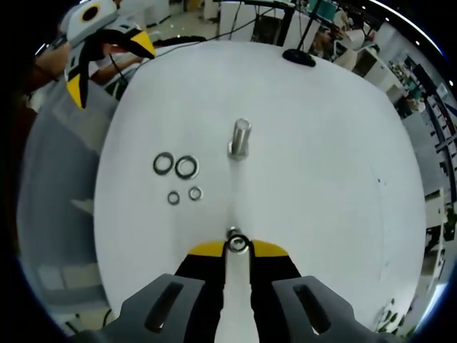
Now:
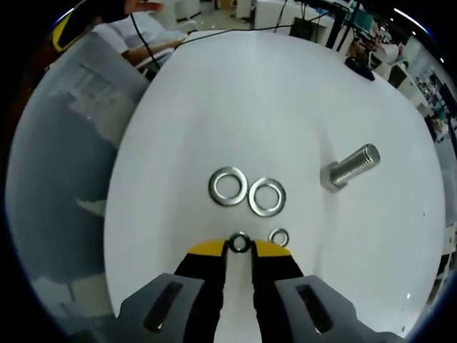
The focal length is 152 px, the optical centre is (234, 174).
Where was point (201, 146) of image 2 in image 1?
[149, 142]
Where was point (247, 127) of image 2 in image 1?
[177, 126]
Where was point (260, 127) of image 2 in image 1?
[185, 124]
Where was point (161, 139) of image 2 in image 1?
[127, 142]
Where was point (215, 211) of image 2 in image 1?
[157, 179]
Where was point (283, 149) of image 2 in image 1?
[199, 136]
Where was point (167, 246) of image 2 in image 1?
[132, 206]
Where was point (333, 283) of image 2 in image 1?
[252, 232]
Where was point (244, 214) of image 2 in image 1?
[173, 179]
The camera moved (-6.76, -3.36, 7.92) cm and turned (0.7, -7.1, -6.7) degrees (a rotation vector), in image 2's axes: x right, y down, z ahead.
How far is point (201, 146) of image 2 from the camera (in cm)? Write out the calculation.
Match in image 1: (149, 142)
Lens distortion: too large to triangulate
Depth by eye ≈ 14.8 cm
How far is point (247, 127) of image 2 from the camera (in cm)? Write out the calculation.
Match in image 1: (177, 126)
Lens distortion: too large to triangulate
Depth by eye ≈ 15.4 cm
